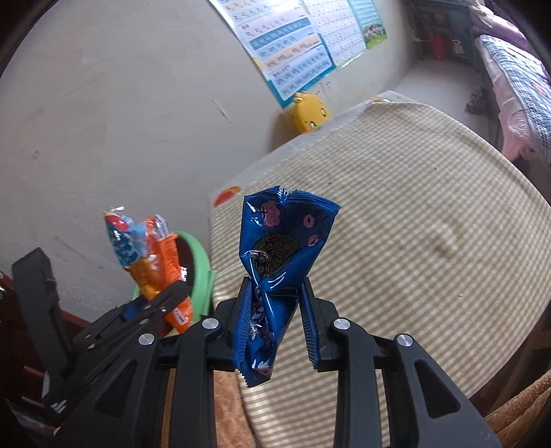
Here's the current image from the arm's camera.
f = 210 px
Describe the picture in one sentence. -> Black gripper fingers are around a shiny dark blue wrapper above a covered table, with an orange and blue wrapper by a green container on the left and printed sheets on the wall behind.
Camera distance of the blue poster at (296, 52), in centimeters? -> 57.6 centimeters
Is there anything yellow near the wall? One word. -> Yes
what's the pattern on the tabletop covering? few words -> Fine beige-and-white checks
